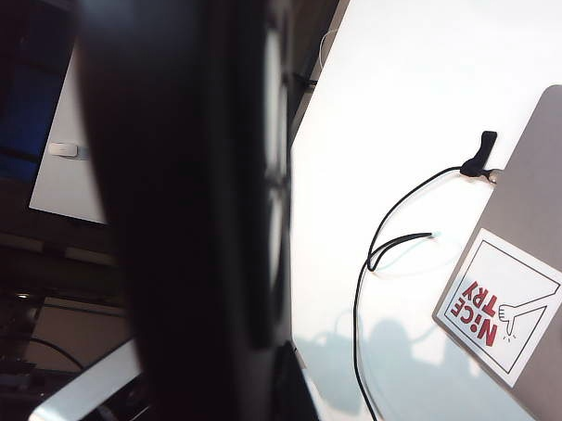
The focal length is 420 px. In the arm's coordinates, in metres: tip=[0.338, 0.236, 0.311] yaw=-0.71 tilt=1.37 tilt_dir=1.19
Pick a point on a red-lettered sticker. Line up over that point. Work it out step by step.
Red-lettered sticker: pixel (500, 309)
Going straight down, the gripper lands: right of the picture
Offset right in the picture ≈ -0.098 m
Offset up in the picture ≈ 0.105 m
Picture right, in the arm's axes = (cos(yaw), sin(yaw)) = (cos(-0.71), sin(-0.71)) = (0.758, -0.652)
Picture up, in the arm's axes = (-sin(yaw), cos(yaw)) = (0.652, 0.758)
Move = offset right × picture right + offset up × picture up = -0.098 × (0.758, -0.652) + 0.105 × (0.652, 0.758) = (-0.006, 0.143) m
Target = tip + move = (0.338, 0.236) + (-0.006, 0.143) = (0.332, 0.379) m
Length of the move = √((-0.006)² + 0.143²) = 0.143 m
Lined up already (within 0.02 m)? 0.143 ≥ 0.02, so no
